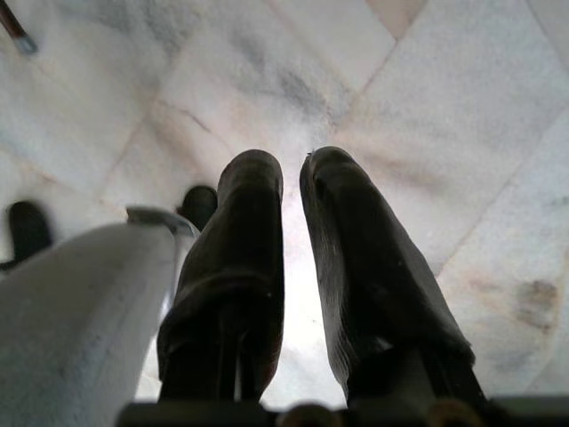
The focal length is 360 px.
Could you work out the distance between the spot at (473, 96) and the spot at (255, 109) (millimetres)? 387 millimetres
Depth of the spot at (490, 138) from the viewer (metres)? 0.651 metres
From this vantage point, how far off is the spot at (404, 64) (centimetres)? 61.3 centimetres
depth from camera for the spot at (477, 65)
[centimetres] 62.8 centimetres
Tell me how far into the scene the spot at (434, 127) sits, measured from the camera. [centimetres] 63.6 centimetres
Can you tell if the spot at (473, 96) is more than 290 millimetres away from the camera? Yes
